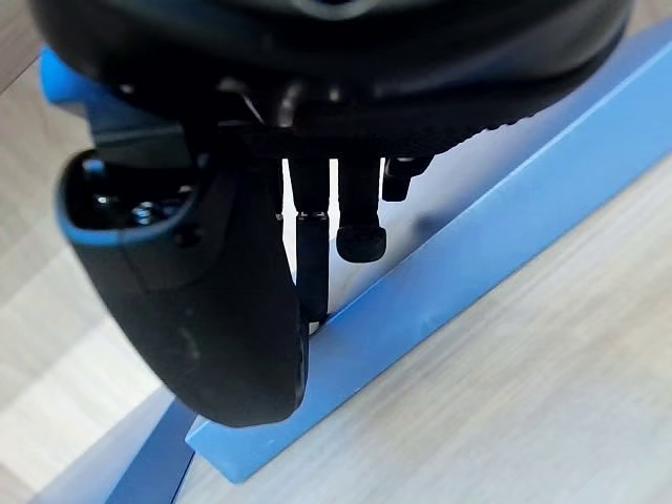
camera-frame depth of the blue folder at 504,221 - 11.5 cm.
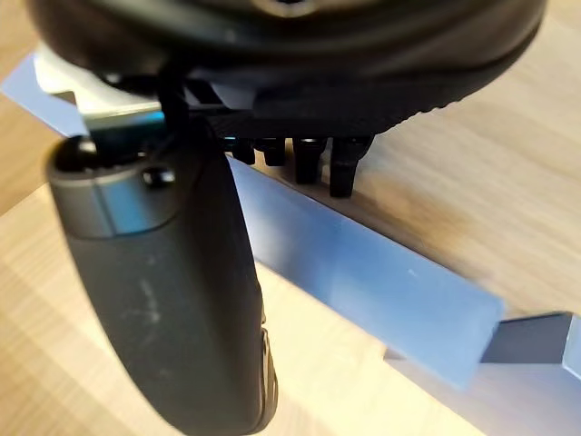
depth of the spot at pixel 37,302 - 30.0 cm.
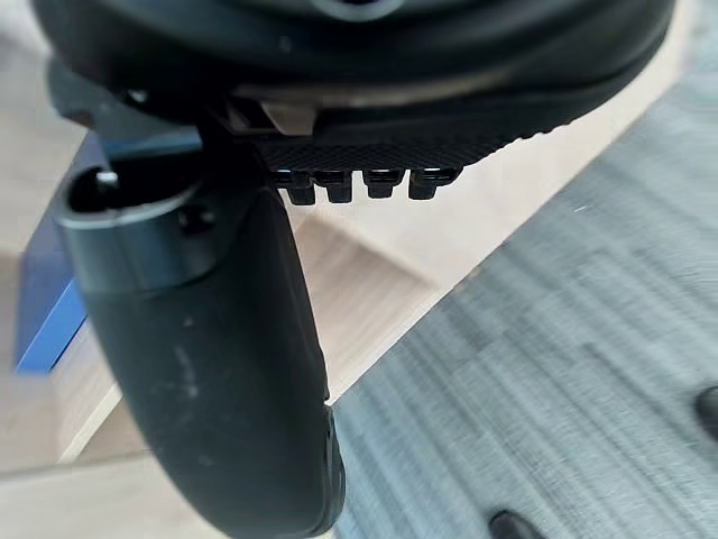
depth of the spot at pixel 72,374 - 41.8 cm.
